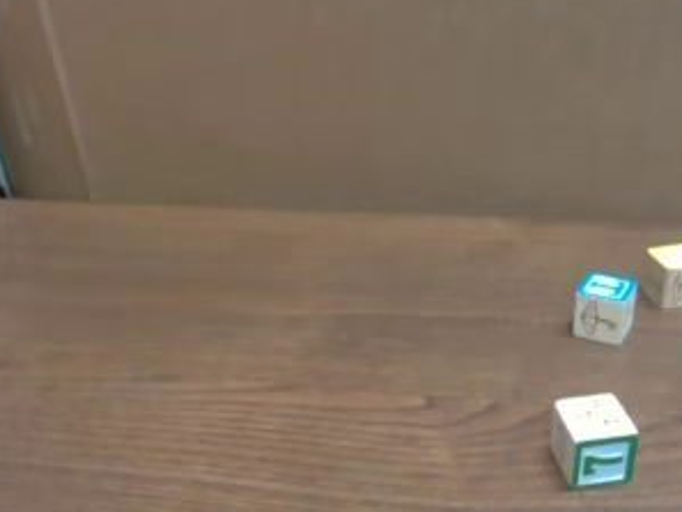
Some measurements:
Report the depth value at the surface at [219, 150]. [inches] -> That's 28.6 in.
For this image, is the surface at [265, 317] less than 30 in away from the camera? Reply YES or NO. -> YES
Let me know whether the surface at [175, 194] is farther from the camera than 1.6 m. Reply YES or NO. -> NO
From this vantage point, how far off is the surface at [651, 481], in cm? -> I'd estimate 32.9 cm.
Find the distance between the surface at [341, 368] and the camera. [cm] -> The surface at [341, 368] sits about 43.8 cm away.
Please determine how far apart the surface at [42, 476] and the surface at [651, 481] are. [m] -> I'd say 0.294 m.
